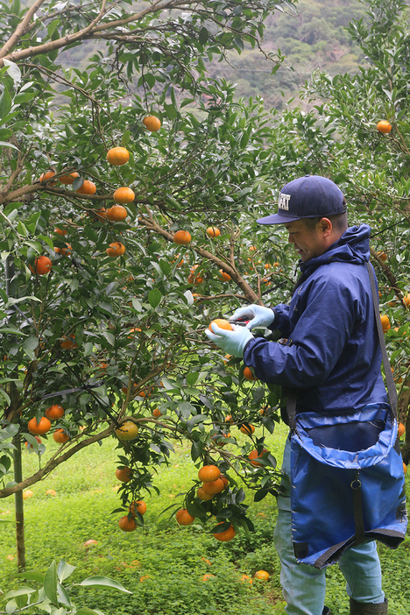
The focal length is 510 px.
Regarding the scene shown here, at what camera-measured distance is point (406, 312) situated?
7.86ft

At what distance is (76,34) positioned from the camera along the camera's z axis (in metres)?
1.81

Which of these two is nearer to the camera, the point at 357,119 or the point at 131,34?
the point at 131,34

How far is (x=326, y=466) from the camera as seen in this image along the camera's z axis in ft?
4.76

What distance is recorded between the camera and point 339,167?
3.47 metres

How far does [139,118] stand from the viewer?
2.28 m

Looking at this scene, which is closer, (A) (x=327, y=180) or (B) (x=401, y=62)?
(A) (x=327, y=180)

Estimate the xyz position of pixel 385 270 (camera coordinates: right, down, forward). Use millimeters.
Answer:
(1074, -221, 3043)

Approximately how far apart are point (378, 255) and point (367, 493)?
2.02 metres

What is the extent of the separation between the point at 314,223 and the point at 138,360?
32.8 inches

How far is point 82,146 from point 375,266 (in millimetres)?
2108

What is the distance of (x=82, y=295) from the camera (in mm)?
1917

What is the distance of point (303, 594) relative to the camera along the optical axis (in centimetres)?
156

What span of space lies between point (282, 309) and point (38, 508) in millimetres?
3403

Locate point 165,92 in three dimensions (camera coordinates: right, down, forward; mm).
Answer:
(-170, -919, 2189)

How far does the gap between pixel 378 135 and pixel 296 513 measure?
114 inches

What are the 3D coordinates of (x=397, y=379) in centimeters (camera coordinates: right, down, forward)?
(100, 38, 267)

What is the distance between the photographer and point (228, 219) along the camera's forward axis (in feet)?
8.63

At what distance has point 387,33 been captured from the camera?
3797 mm

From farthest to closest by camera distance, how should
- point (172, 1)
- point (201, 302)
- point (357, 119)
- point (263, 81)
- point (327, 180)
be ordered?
point (263, 81) > point (357, 119) > point (201, 302) > point (172, 1) > point (327, 180)

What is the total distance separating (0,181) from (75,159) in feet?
2.60

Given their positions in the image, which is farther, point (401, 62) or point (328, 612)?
point (401, 62)

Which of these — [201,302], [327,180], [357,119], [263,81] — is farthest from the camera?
[263,81]
